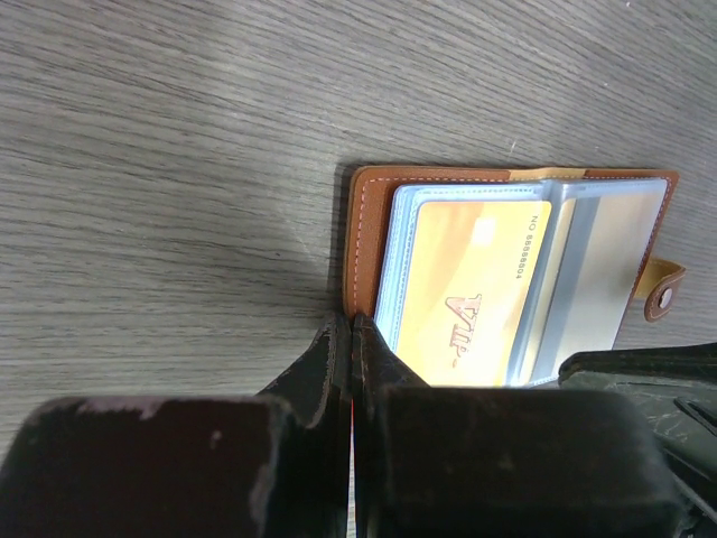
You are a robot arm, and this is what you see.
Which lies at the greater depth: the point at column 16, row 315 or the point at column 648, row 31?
point at column 648, row 31
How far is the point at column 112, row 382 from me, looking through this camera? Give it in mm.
127
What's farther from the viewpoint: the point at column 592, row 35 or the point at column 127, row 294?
point at column 592, row 35
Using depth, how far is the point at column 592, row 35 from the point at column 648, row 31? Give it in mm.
28
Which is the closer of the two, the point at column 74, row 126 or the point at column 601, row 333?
point at column 74, row 126
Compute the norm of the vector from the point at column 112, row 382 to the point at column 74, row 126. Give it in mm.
72
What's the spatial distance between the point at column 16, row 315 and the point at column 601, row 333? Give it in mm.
226
